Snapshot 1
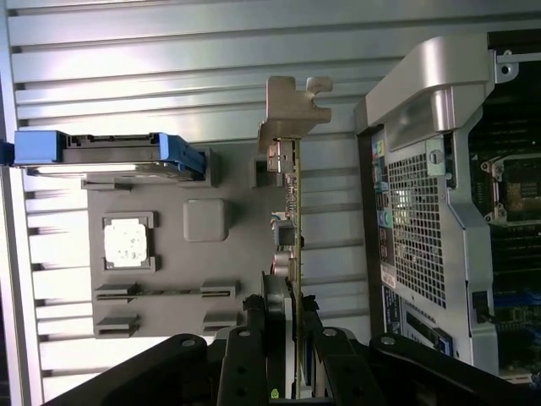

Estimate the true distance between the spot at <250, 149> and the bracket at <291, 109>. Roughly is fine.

237 mm

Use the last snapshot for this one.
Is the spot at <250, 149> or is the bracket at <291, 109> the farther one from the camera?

the spot at <250, 149>

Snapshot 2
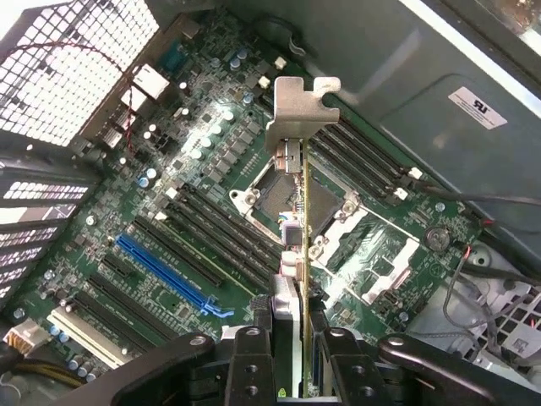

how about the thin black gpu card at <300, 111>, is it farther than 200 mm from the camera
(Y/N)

N

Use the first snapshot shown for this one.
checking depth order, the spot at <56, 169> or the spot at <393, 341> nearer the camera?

the spot at <393, 341>

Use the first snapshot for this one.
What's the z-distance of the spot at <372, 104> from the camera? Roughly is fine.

298 mm

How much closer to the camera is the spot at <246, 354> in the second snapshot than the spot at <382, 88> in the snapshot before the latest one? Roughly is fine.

184 mm

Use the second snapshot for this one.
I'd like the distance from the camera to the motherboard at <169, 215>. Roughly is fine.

274 mm

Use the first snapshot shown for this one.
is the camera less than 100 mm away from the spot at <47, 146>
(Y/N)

N

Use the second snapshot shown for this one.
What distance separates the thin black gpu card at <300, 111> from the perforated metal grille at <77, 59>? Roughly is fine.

154 mm

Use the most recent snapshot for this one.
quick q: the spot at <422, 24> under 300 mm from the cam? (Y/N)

Y

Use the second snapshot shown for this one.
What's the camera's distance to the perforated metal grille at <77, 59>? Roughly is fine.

194 mm

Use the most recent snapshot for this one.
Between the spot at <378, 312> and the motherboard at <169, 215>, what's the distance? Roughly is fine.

196 mm

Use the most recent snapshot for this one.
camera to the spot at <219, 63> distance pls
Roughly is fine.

281 mm

